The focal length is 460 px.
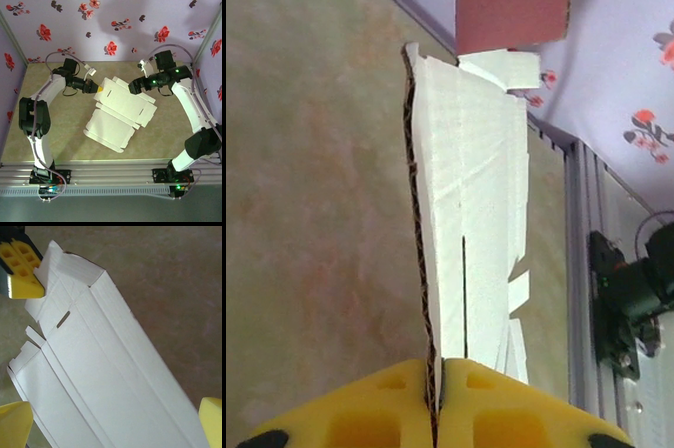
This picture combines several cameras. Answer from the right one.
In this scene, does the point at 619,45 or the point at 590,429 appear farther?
the point at 619,45

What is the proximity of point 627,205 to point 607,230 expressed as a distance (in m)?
0.143

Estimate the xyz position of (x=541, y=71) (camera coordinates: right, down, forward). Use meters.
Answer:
(0.146, -0.244, 0.737)

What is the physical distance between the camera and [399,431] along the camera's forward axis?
0.069m

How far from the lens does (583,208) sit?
67.9 centimetres

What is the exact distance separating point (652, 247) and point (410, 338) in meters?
0.320

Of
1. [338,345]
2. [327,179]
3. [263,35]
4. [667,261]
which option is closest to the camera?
[338,345]

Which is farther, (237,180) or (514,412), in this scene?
(237,180)

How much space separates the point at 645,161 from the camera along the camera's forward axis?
2.693 ft

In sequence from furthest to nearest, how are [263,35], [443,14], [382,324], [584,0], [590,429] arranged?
1. [443,14]
2. [584,0]
3. [263,35]
4. [382,324]
5. [590,429]

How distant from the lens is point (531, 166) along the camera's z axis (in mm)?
640

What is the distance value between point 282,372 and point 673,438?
484 mm

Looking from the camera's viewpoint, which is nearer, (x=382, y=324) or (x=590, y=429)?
(x=590, y=429)

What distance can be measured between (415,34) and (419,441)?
60.2 centimetres

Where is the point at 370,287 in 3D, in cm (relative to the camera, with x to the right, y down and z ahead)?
(-6.1, 4.9, 35.4)

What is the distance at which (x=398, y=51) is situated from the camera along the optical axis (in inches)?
21.51

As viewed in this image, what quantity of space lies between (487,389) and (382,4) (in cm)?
59.0

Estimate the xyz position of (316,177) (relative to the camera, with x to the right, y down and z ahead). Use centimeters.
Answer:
(-10.7, -3.8, 36.9)

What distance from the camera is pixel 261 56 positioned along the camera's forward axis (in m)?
0.388

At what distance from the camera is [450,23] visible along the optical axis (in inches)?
27.80

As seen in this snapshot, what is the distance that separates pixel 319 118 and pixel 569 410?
376 mm

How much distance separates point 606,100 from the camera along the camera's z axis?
2.475 feet

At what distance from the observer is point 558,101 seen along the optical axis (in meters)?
0.770
